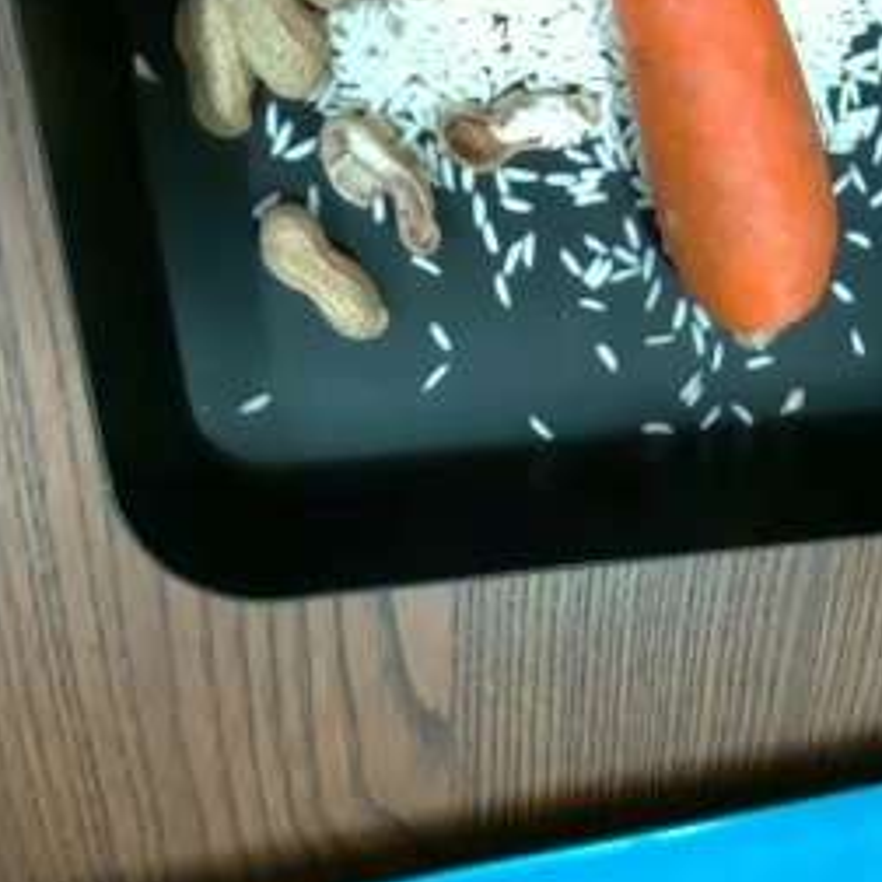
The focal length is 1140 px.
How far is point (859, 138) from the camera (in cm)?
21.9
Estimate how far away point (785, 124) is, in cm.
18.9
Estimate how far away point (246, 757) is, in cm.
25.9
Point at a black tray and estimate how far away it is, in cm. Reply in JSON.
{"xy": [383, 484], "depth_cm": 22.9}
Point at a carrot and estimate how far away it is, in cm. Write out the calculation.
Pixel: (726, 113)
Endpoints: (649, 159), (817, 126)
Apparent size = sqrt((817 - 649)^2 + (159 - 126)^2) = 171 px
Real size: about 2.9 cm
Depth = focal length * real size / apparent size = 1140 * 2.9 / 171 = 19.3 cm
